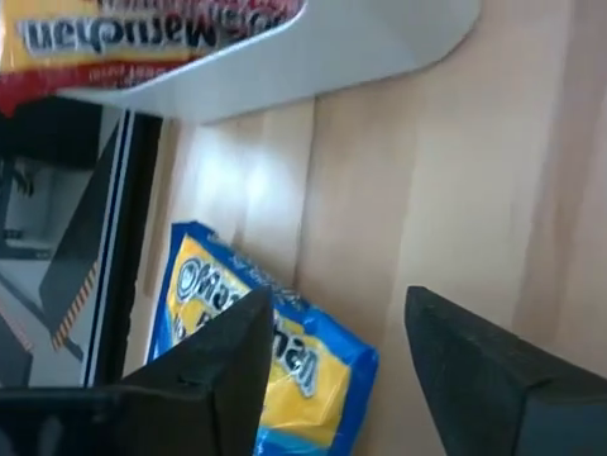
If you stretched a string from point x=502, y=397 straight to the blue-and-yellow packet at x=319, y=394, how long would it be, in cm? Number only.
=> 7.5
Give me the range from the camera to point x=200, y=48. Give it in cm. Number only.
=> 17.7
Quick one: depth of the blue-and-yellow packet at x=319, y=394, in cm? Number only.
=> 12.8
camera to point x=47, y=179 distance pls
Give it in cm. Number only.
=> 275.6
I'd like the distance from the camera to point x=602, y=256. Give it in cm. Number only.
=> 11.7
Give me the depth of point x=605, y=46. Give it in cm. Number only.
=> 12.2
